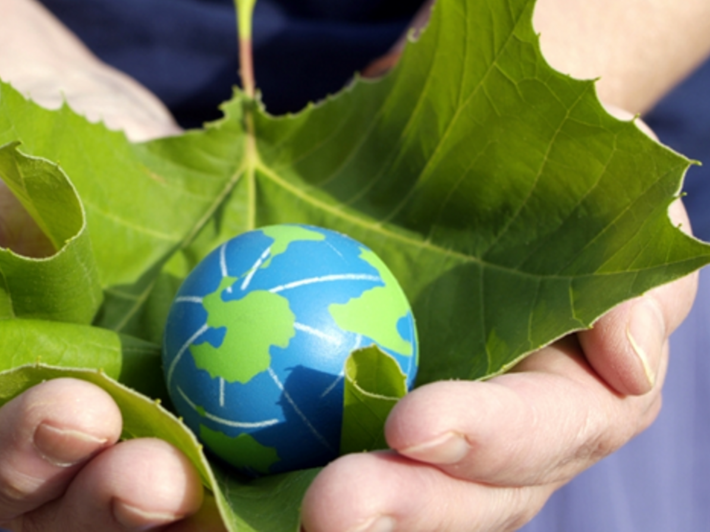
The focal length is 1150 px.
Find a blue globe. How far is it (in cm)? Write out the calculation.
Location: (279, 342)
Endpoints: (203, 443), (358, 244)
Size in the image = sqrt((358 - 203)^2 + (443 - 244)^2) = 252 px
Actual size ≈ 5.0 cm
Distance = focal length * actual size / size in the image = 1150 * 5.0 / 252 = 22.8 cm
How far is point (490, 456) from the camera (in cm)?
20.2
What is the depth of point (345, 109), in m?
0.281
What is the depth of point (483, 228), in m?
0.250
